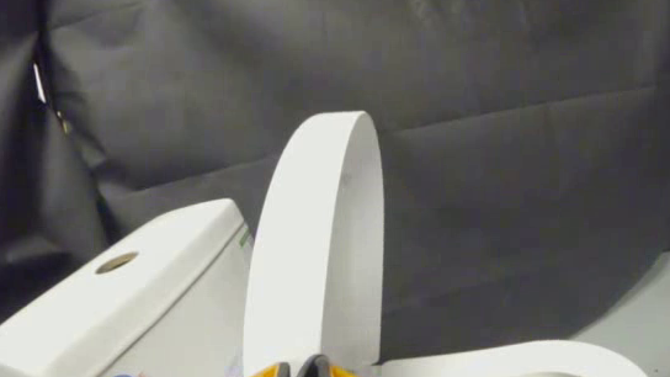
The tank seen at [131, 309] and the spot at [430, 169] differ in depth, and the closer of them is the tank seen at [131, 309].
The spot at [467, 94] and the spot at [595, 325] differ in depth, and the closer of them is the spot at [467, 94].
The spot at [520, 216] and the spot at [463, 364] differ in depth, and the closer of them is the spot at [463, 364].
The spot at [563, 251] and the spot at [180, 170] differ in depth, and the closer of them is the spot at [180, 170].
